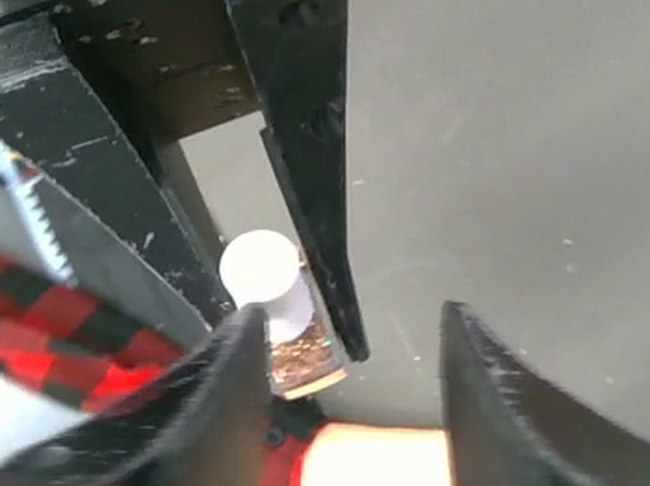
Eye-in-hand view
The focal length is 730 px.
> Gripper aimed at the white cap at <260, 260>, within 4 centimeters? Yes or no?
yes
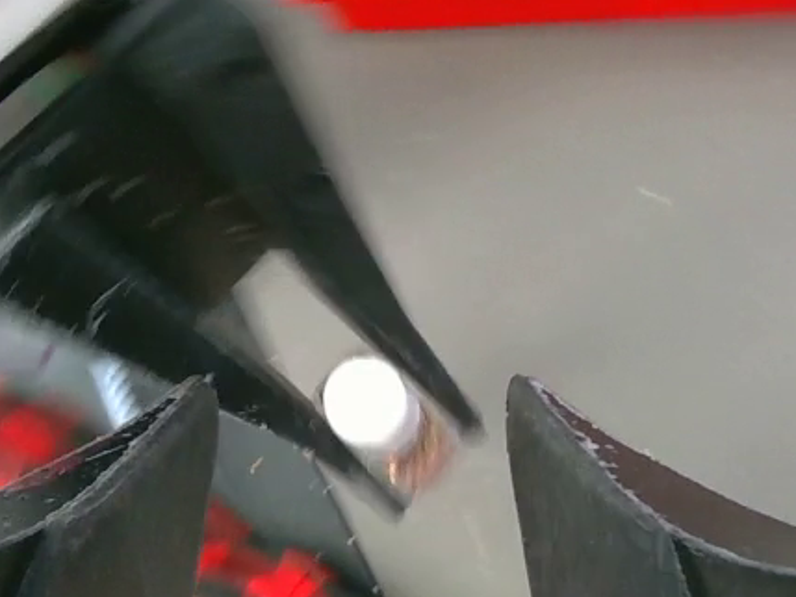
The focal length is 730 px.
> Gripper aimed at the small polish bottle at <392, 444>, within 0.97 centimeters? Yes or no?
no
